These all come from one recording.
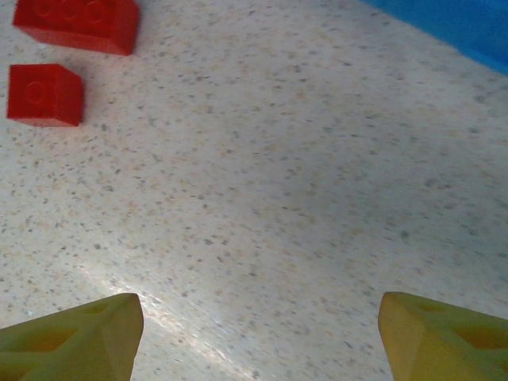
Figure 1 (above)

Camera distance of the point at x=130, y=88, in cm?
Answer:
about 19.2 centimetres
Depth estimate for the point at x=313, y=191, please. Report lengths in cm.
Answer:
about 17.7 centimetres
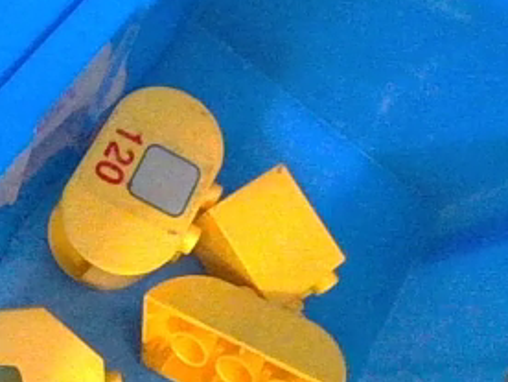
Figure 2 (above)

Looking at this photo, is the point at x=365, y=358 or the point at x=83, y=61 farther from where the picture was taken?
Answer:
the point at x=365, y=358
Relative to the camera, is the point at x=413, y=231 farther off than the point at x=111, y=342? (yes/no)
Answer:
yes
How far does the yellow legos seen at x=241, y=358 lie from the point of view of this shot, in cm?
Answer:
about 21.3 centimetres
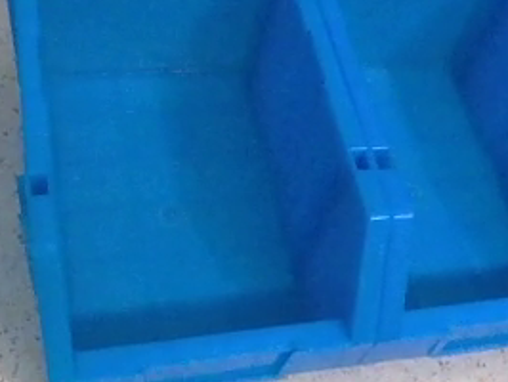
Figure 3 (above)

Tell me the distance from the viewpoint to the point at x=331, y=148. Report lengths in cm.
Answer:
about 36.5 centimetres
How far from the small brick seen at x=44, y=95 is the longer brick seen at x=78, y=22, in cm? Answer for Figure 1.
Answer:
about 4.5 centimetres
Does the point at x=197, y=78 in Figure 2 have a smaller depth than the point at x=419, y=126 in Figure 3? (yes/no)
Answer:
yes
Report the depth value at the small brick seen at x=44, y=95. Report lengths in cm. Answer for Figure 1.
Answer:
about 17.5 centimetres
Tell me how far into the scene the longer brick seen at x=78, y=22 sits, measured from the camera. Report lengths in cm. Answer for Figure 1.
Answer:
about 17.4 centimetres
